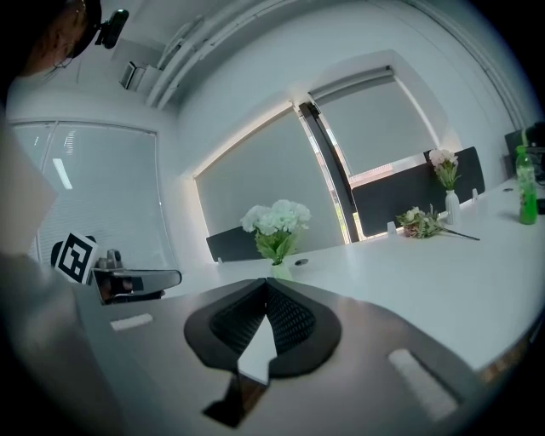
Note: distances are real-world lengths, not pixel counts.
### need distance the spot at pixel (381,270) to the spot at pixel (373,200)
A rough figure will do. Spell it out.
thirty-one centimetres

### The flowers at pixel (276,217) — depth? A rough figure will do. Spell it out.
twenty-four centimetres

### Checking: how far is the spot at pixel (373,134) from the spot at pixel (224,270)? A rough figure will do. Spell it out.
one hundred twenty-seven centimetres

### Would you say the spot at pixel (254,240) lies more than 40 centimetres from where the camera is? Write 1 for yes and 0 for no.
1

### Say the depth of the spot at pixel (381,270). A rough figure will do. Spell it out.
twenty-eight centimetres

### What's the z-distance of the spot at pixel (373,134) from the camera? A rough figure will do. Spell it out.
fifty-seven centimetres

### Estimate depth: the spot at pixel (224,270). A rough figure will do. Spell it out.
seventy-nine centimetres

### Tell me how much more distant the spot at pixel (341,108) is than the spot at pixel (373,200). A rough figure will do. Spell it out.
seventeen centimetres

